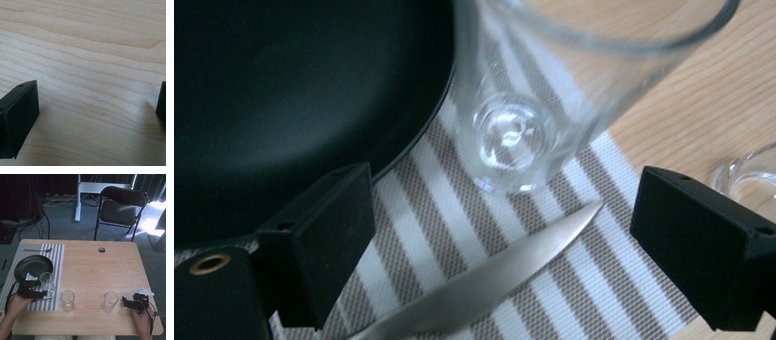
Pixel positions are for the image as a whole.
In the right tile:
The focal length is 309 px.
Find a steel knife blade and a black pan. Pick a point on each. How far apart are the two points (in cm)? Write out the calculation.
Steel knife blade: at (508, 264), depth ≈ 14.3 cm
Black pan: at (295, 106), depth ≈ 15.7 cm
Offset across the image ≈ 13.2 cm
Depth offset = 15.7 − 14.3 = 1.4 cm
Straight-line distance = √(offset across the image² + depth offset²) = √(13.2² + 1.4²) = 13.3 cm
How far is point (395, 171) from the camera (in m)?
0.158
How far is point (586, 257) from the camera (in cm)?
15.2
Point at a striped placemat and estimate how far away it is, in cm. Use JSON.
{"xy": [572, 283], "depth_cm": 14.8}
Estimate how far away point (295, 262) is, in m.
0.061
